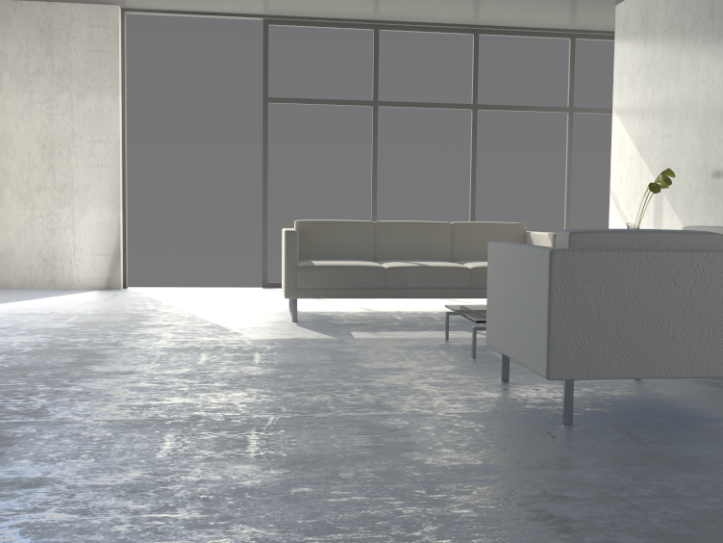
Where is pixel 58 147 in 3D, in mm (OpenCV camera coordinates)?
(-2662, -1085, 7582)

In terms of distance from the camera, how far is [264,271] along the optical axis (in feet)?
26.3

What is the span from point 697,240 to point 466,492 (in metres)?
1.35

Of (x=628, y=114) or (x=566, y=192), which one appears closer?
(x=628, y=114)

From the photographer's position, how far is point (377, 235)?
6153 mm

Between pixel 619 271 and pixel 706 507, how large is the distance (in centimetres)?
97

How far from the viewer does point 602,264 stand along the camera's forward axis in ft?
9.24

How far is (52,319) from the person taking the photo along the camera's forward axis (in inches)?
219

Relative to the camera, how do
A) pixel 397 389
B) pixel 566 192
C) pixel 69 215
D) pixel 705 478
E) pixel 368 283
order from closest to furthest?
1. pixel 705 478
2. pixel 397 389
3. pixel 368 283
4. pixel 69 215
5. pixel 566 192

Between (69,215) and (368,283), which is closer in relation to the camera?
(368,283)

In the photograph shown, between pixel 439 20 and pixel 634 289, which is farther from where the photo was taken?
pixel 439 20

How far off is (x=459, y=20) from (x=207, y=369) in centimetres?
513

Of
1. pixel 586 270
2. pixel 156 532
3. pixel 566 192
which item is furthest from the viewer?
pixel 566 192

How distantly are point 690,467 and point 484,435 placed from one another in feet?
2.08

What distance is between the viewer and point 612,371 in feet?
9.34

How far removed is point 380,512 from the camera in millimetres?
2007

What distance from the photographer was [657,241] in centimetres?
290

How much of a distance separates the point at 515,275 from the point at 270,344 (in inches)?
71.2

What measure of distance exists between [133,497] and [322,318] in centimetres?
367

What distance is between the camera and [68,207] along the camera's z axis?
7.62 meters

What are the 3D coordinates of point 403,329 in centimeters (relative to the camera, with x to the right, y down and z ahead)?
(26, 36, 522)

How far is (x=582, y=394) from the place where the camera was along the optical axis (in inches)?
132

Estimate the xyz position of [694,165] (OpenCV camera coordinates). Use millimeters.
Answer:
(2310, -736, 5841)
